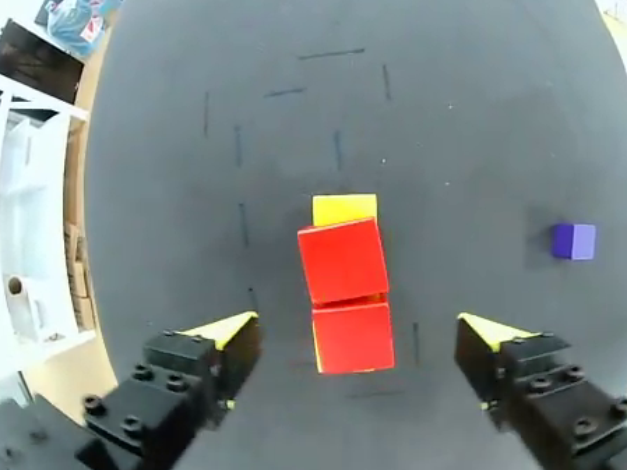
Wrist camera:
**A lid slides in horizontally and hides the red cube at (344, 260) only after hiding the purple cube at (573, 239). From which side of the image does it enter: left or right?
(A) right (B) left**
A

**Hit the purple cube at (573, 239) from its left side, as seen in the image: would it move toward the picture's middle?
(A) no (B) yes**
A

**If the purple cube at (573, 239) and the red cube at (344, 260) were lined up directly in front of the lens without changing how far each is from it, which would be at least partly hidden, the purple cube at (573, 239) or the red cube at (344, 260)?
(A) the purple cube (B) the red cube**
A

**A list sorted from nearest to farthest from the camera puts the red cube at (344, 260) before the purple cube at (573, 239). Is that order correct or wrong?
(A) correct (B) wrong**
A

